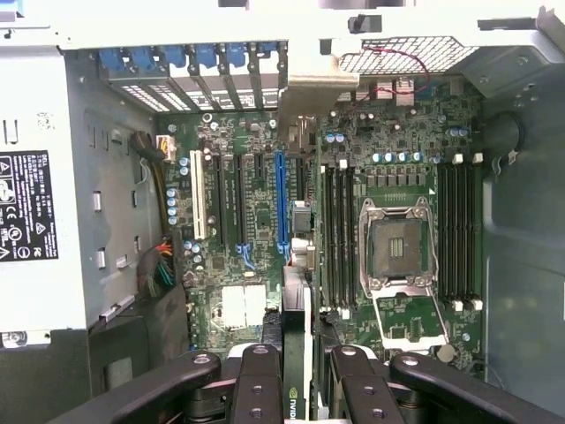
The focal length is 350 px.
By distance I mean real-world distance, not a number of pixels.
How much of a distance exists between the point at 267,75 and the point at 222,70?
0.032 m

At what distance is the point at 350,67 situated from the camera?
291mm

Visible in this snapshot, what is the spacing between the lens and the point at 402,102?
31.8 centimetres

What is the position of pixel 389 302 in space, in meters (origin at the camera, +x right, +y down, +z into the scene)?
(0.112, 0.090, 0.361)

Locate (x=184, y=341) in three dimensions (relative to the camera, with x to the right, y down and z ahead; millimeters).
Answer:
(-91, 118, 326)

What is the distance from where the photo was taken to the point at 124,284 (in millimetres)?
264

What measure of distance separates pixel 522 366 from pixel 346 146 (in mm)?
257

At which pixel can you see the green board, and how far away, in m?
(256,221), 0.352 m

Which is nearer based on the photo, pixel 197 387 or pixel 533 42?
pixel 197 387

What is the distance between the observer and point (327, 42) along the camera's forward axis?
0.663 ft

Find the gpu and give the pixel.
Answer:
(297, 310)

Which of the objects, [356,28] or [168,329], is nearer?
[356,28]

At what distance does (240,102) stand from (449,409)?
286 mm

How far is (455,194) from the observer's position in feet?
1.155

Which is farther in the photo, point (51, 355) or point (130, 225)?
point (130, 225)

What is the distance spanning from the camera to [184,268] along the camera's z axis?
0.352 meters

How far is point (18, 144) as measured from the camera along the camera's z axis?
0.656 feet

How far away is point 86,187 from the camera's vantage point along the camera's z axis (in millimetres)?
219

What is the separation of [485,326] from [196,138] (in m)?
0.355
